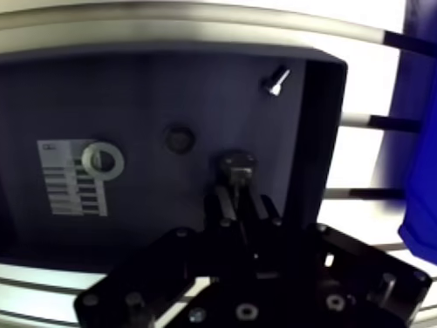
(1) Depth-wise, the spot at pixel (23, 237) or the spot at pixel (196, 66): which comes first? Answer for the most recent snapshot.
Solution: spot at pixel (196, 66)
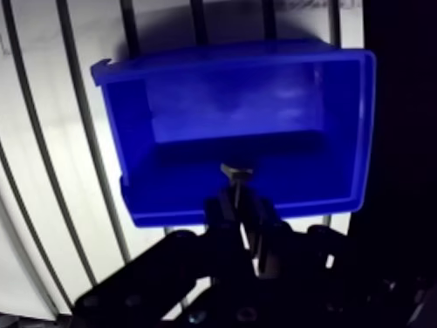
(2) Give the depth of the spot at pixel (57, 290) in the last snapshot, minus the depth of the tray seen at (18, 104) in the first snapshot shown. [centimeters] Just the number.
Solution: 20.3
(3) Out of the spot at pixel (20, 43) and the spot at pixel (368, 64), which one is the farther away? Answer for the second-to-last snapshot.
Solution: spot at pixel (368, 64)
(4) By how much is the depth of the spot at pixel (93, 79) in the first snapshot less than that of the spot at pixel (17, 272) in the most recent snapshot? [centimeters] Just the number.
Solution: 17.5
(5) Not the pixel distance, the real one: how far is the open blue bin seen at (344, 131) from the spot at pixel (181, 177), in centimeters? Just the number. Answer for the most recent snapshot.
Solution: 12.0
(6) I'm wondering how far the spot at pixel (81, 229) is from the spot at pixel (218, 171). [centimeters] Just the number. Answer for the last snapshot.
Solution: 15.9
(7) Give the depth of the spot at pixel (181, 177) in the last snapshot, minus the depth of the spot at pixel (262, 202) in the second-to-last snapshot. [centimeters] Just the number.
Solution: 7.9
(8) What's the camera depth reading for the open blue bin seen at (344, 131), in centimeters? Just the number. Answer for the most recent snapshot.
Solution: 21.1
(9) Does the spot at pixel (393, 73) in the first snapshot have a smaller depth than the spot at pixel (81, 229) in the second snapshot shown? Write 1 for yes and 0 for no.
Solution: 1
